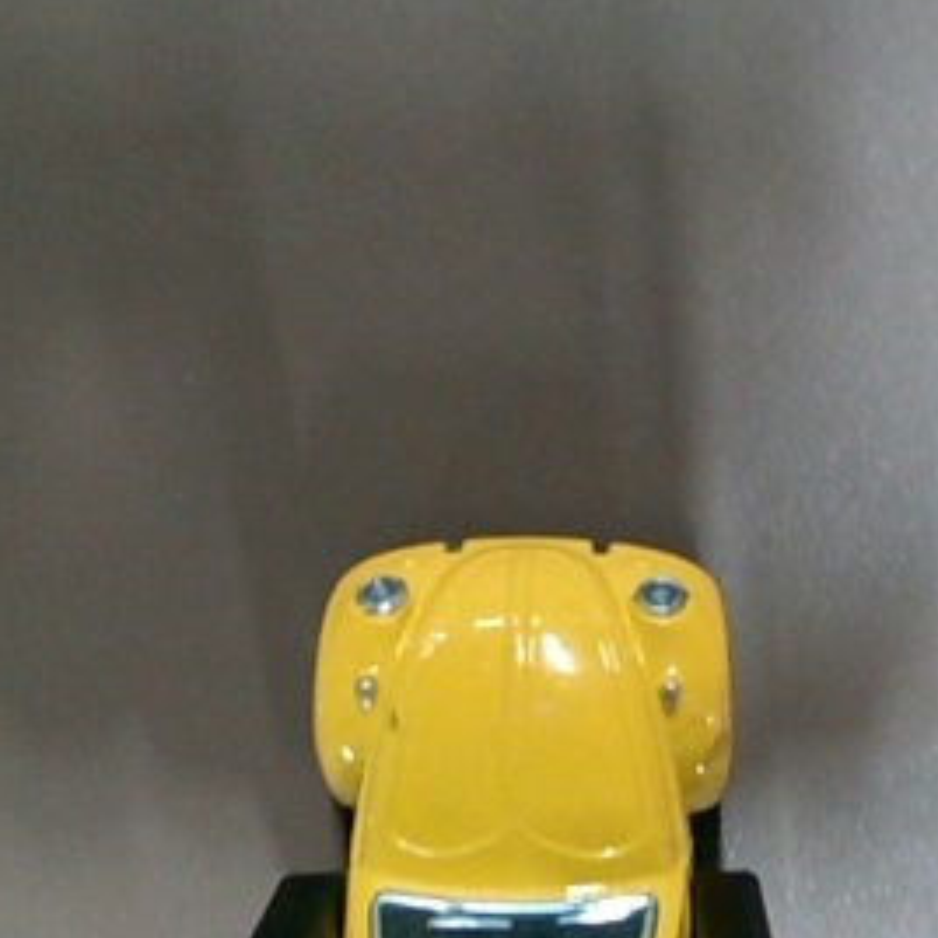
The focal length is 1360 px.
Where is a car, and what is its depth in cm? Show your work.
Position in the image: (519, 691)
Endpoints: (348, 908), (691, 908)
Apparent size = 691 - 348 = 343 px
True size ≈ 3.4 cm
Distance = focal length · true size / apparent size = 1360 · 3.4 / 343 = 13.5 cm
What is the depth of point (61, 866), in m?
0.173
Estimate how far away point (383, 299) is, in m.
0.163
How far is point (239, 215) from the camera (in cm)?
16.2
